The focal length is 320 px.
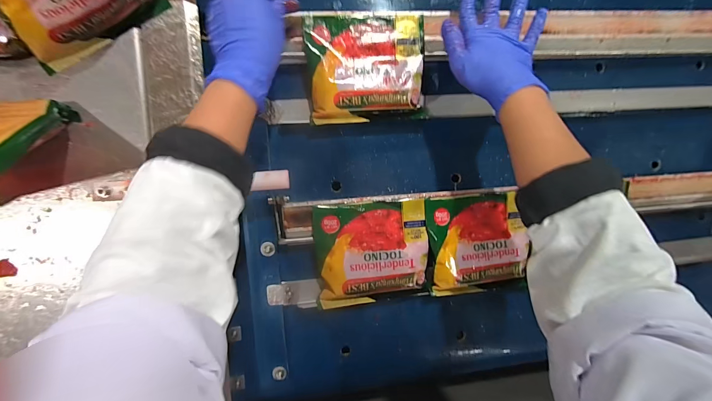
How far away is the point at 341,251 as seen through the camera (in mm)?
402

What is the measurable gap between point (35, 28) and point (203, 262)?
1.028 ft

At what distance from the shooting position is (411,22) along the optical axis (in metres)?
0.412

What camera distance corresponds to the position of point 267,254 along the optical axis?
0.414 meters

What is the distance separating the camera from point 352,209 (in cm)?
40.4

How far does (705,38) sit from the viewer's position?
494 mm

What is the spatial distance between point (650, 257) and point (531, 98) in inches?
6.62

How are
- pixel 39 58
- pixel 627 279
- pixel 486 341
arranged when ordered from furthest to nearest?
pixel 486 341 → pixel 39 58 → pixel 627 279

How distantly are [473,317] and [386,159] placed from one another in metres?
0.254

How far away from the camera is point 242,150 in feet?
0.972

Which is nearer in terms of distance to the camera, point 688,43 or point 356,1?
point 356,1

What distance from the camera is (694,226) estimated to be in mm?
529

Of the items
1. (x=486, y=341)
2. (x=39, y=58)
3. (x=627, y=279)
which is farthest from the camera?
(x=486, y=341)

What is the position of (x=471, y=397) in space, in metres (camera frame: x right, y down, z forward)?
(0.203, 0.346, 0.569)

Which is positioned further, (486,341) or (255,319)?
(486,341)

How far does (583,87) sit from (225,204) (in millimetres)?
537

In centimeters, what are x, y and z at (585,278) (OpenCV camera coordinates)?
(18.5, 6.3, 26.1)

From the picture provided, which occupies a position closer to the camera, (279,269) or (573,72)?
(279,269)

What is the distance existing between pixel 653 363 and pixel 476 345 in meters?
0.291

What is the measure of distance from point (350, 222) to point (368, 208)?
29 millimetres

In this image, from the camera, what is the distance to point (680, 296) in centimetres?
23.1

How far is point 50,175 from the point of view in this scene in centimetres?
35.9

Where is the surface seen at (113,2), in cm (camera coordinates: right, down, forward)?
(-25.2, -20.5, 33.6)
